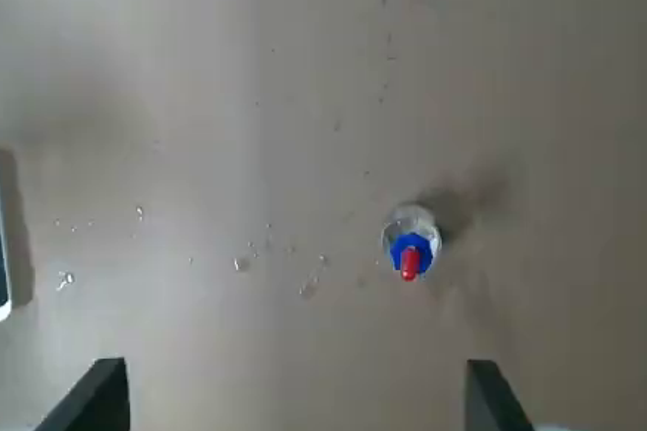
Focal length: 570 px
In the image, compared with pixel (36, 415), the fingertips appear higher.
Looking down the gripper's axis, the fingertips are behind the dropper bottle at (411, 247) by 31.5 centimeters.
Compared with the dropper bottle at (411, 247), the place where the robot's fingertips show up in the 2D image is lower.
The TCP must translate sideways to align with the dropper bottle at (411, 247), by 7.2 centimeters right.
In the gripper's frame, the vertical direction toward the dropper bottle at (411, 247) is down.
